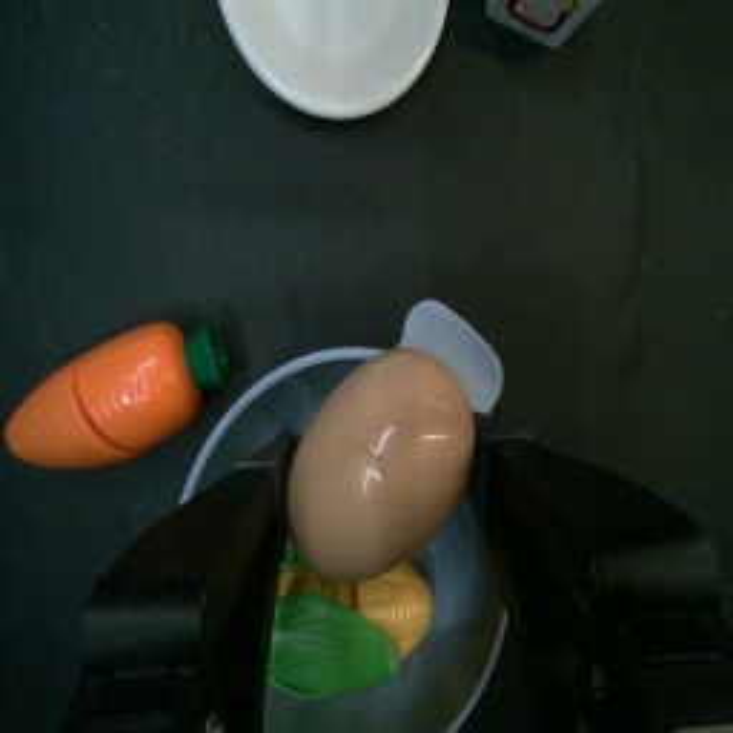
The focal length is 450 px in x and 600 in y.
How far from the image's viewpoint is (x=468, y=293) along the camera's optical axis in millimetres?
236

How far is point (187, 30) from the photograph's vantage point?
0.203 m

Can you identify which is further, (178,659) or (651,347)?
(651,347)

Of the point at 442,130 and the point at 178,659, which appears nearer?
the point at 178,659

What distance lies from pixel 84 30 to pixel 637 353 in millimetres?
302

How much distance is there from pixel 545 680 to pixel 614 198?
207 mm

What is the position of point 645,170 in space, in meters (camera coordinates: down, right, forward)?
(-0.081, 0.150, 0.240)

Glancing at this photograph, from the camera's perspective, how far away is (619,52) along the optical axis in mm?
233

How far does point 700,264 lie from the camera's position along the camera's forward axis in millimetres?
249

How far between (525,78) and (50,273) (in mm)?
242

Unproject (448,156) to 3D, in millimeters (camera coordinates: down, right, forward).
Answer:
(-82, 41, 228)

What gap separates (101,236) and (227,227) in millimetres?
57

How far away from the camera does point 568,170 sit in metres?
0.235

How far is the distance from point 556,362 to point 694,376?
0.278 feet

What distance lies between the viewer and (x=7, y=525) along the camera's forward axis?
0.207m

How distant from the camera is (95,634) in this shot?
0.224 ft

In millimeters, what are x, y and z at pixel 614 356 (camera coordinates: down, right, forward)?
(-6, 137, 248)

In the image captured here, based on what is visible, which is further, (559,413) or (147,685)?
(559,413)

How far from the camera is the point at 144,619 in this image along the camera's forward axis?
69 millimetres

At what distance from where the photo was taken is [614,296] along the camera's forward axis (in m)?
0.244

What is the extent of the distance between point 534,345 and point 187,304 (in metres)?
0.179
